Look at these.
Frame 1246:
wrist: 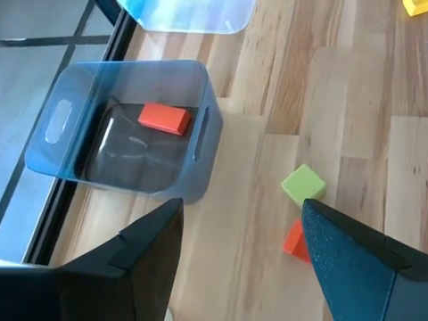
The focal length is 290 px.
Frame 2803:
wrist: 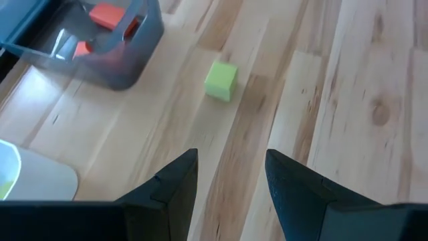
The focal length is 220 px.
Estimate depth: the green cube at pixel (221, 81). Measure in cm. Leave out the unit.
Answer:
23.4
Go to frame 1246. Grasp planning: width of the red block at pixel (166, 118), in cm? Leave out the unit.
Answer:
3.3
